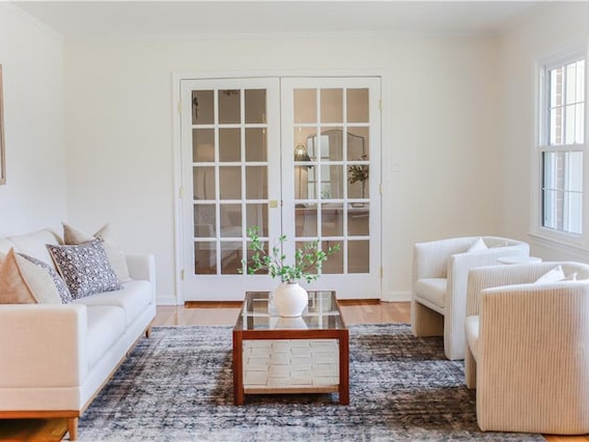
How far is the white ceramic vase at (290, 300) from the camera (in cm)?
362.7
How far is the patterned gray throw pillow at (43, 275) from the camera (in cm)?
343.8
